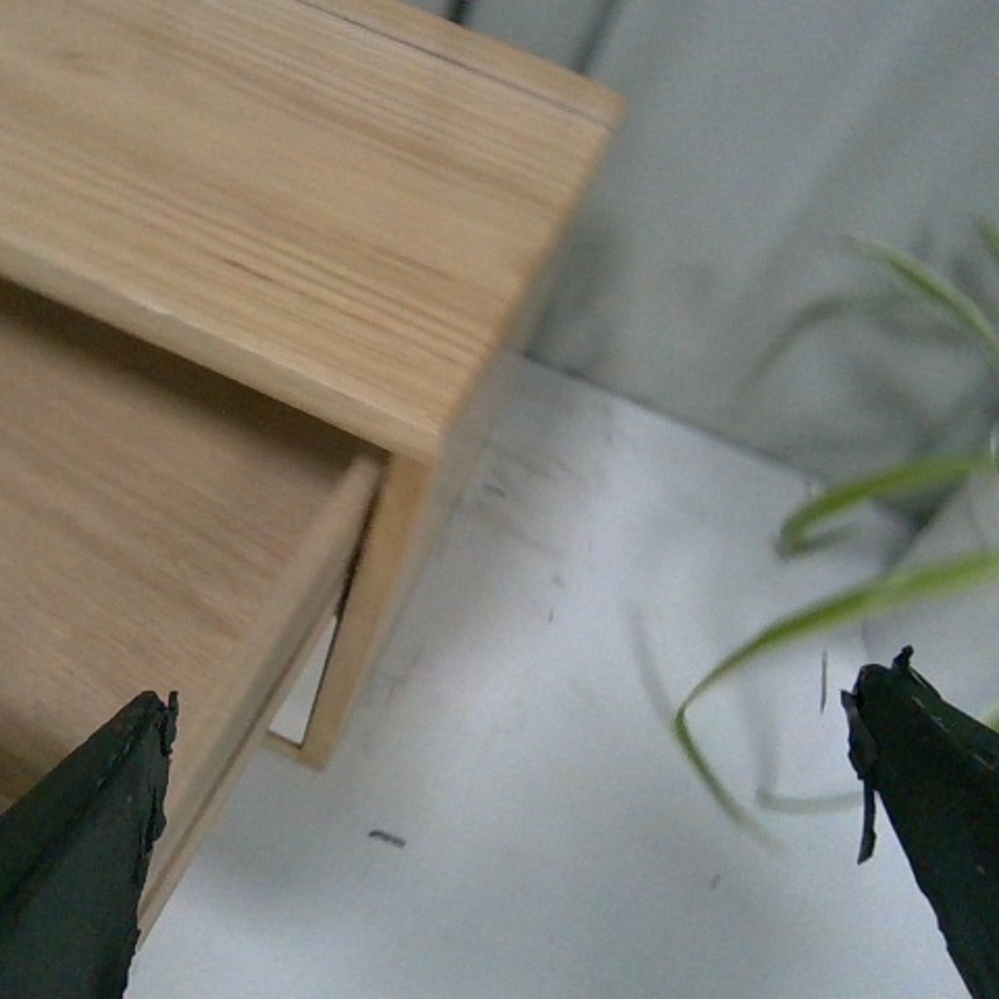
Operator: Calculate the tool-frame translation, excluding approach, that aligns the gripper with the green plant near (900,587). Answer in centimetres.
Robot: Right by 20.1 cm, then down by 13.5 cm
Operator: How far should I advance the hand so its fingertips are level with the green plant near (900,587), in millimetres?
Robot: 212 mm
